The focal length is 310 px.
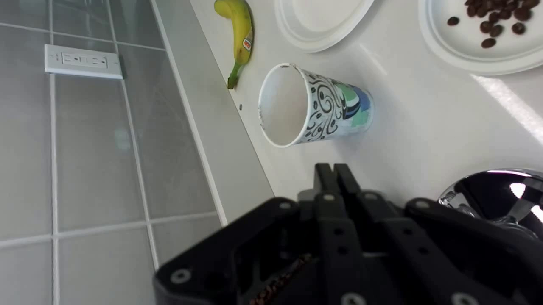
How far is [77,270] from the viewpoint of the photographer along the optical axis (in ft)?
1.107

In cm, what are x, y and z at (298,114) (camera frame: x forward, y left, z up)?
(34.6, -2.7, 4.3)

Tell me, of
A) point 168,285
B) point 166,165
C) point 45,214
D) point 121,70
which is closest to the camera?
point 168,285

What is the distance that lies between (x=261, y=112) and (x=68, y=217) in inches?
10.19

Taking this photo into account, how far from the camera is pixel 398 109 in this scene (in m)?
0.335

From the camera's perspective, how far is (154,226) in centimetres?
40.6

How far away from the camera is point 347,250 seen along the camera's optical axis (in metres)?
0.088

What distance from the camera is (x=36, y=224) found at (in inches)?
13.70

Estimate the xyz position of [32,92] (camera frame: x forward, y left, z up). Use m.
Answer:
(0.451, 0.350, 0.088)

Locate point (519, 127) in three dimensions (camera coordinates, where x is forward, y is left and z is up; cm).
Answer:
(24.8, -19.6, 2.1)

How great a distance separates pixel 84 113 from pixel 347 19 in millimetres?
397

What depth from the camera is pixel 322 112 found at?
0.980 feet

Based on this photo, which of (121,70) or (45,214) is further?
(121,70)

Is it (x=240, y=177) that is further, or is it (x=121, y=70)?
(x=121, y=70)

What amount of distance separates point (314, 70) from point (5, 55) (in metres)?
0.465

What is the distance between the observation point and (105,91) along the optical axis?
512 millimetres

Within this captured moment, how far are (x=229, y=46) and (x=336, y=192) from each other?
56.8 cm

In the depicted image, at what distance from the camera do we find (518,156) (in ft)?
0.819

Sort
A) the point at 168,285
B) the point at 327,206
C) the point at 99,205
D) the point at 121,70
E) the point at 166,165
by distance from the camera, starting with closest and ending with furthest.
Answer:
the point at 168,285 < the point at 327,206 < the point at 99,205 < the point at 166,165 < the point at 121,70

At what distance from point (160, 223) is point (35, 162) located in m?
0.171

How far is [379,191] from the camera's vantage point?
0.358 metres

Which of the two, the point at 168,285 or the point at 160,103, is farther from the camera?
the point at 160,103

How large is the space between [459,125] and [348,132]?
0.108 meters
